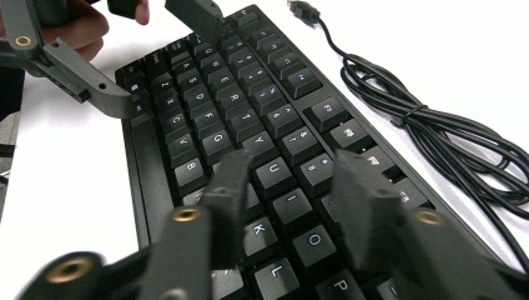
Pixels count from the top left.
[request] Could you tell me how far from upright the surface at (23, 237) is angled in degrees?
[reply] 90 deg
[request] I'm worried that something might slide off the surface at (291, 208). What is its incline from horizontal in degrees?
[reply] 2 deg
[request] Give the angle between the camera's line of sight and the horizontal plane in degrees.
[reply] 55 deg
